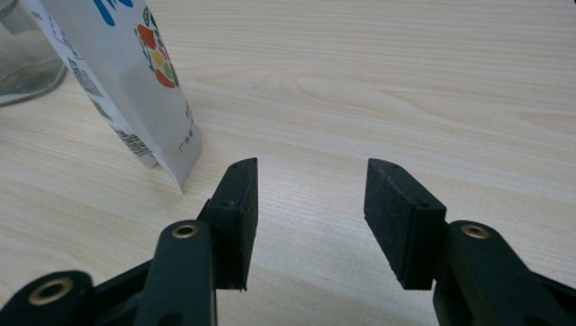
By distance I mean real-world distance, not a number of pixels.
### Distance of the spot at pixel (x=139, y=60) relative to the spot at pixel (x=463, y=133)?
19.1 cm

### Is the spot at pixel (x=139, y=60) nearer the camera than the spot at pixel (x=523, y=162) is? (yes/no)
Yes

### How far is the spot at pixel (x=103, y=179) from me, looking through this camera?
19.5 cm

